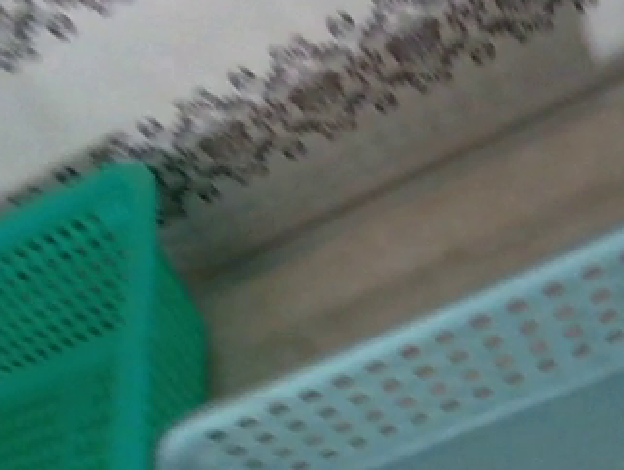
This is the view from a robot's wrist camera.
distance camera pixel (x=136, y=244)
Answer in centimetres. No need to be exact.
36
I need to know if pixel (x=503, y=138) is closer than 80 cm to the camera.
Yes
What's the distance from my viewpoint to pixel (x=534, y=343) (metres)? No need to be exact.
0.31
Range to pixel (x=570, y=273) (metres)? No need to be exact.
0.28
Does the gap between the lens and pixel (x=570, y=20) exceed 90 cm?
No
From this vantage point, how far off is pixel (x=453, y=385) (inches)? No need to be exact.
12
